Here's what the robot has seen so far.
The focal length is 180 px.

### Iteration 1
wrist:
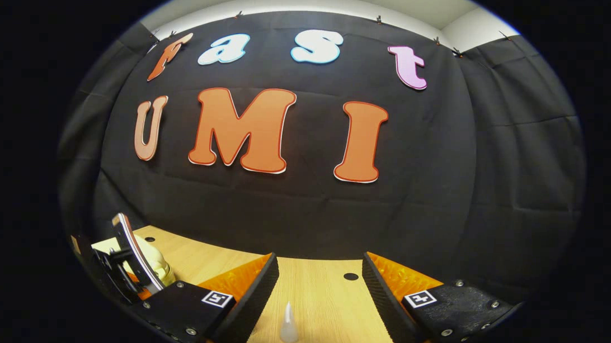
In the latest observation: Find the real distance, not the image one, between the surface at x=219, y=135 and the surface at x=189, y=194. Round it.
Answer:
approx. 27 centimetres

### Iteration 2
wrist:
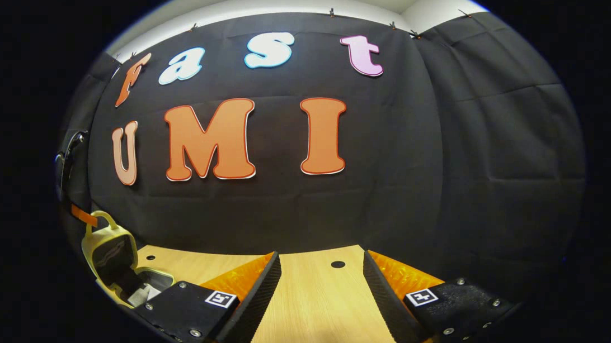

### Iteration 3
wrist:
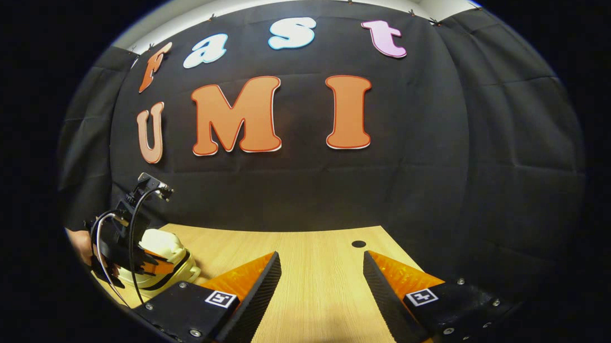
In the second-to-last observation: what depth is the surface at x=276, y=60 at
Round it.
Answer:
approx. 54 centimetres
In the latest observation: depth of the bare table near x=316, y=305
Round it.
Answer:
approx. 29 centimetres
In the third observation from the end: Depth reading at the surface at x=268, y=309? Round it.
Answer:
approx. 31 centimetres
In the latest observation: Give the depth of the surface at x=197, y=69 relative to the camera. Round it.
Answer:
approx. 53 centimetres
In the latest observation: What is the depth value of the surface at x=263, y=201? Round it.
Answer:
approx. 65 centimetres
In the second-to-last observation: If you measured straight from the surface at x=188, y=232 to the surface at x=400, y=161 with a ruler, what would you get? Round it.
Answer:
approx. 93 centimetres
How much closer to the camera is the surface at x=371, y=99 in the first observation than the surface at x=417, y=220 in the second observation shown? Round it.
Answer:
12 centimetres
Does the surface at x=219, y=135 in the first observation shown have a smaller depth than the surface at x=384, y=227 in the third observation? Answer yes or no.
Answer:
yes
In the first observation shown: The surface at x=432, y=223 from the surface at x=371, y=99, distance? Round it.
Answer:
approx. 62 centimetres
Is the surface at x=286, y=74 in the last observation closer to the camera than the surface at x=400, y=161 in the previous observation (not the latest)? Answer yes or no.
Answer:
yes
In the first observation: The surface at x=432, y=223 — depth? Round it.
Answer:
approx. 58 centimetres
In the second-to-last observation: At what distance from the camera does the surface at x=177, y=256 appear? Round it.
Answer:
approx. 54 centimetres
